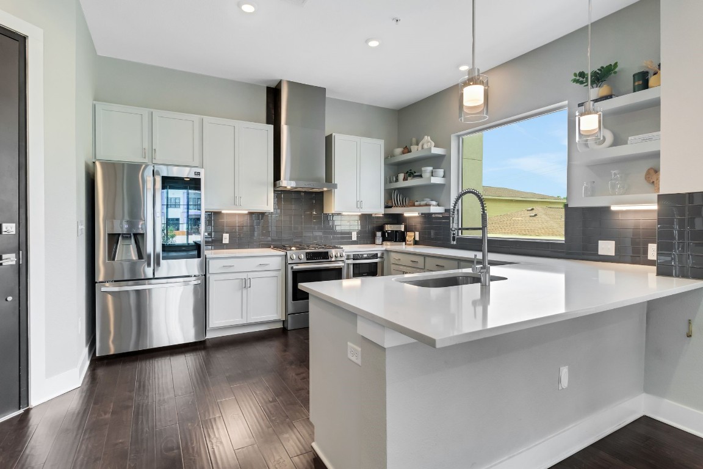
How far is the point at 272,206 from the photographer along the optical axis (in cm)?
440

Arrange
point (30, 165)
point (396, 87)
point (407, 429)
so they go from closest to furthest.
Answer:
1. point (407, 429)
2. point (30, 165)
3. point (396, 87)

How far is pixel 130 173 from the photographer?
3.29m

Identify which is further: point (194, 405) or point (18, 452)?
point (194, 405)

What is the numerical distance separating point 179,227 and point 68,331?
1237mm

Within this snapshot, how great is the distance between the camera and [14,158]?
2297 mm

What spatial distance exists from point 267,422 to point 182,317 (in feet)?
5.95

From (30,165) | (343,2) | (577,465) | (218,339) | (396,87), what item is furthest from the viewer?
(396,87)

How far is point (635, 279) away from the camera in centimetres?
216

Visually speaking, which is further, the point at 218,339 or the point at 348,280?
the point at 218,339

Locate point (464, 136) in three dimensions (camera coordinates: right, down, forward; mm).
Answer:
(1392, -1211, 4562)

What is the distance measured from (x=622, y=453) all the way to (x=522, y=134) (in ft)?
9.56

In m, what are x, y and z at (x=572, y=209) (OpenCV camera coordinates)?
(1.95, -0.22, 3.26)

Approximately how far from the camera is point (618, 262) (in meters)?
2.92

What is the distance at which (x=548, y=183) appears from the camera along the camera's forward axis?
354 cm

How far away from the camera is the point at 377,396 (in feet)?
4.63

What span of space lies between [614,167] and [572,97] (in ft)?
2.46

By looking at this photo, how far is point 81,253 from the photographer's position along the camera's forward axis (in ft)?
9.64

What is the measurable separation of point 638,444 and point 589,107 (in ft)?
6.39

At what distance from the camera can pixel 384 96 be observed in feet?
16.4

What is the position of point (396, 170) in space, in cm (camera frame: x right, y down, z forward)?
(68, -96, 553)

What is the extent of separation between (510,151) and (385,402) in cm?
346

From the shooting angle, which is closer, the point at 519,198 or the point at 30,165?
the point at 30,165
